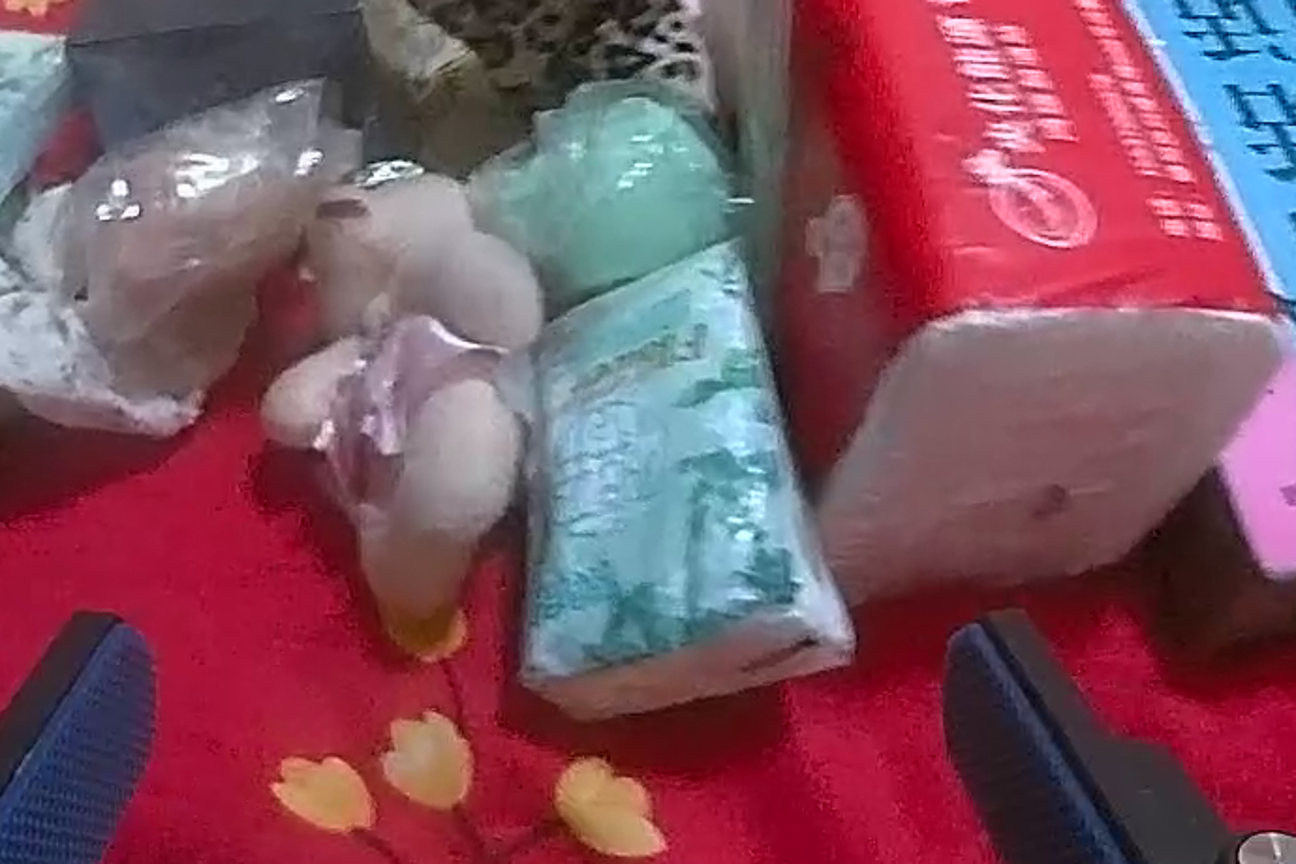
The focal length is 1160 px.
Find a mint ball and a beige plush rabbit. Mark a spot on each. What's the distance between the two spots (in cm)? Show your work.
Mint ball: at (613, 194), depth ~ 21.8 cm
Beige plush rabbit: at (406, 382), depth ~ 20.0 cm
Offset in the image plane ~ 5.0 cm
Depth offset = 21.8 - 20.0 = 1.8 cm
Distance = sqrt(offset in the image plane**2 + depth offset**2) = sqrt(5.0**2 + 1.8**2) = 5.3 cm
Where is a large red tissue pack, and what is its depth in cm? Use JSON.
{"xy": [941, 175], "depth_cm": 17.0}
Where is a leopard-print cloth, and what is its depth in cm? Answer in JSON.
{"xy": [538, 6], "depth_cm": 24.6}
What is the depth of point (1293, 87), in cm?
29.7
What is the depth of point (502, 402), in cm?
19.6
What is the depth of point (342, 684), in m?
0.204
